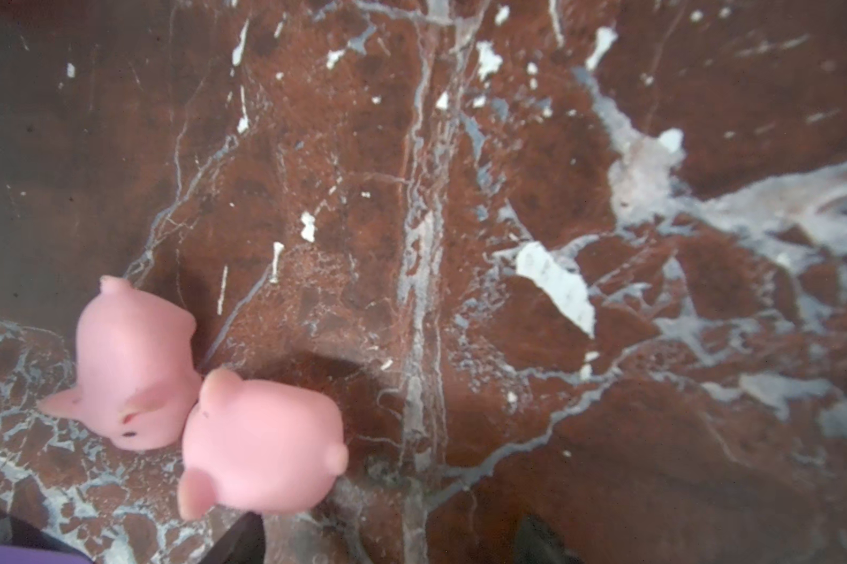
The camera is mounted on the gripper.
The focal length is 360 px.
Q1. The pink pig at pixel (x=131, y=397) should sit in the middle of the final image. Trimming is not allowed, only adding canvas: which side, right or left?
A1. Left

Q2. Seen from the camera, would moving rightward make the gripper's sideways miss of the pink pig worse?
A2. Yes

